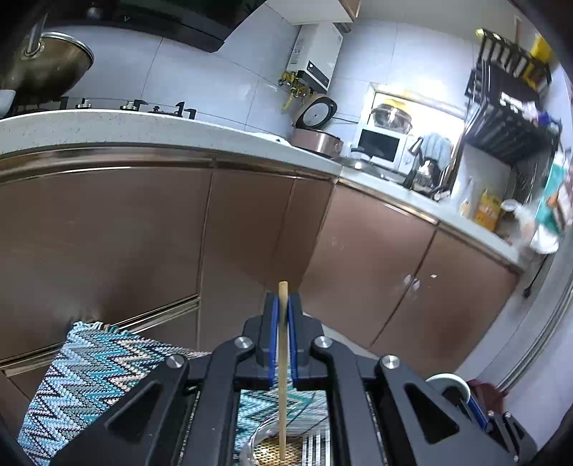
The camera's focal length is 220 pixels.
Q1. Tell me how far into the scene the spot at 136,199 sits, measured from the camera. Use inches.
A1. 11.0 inches, roughly.

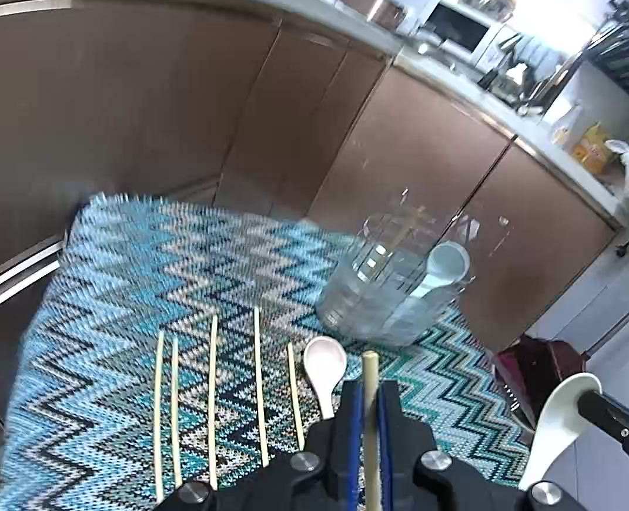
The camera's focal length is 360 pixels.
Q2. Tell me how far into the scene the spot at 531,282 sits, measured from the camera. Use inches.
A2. 40.6 inches, roughly.

